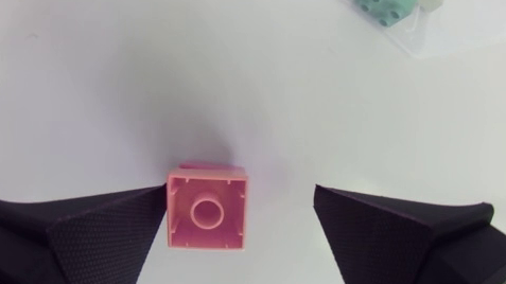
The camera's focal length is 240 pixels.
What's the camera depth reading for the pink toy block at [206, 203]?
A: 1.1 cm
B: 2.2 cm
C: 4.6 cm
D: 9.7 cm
D
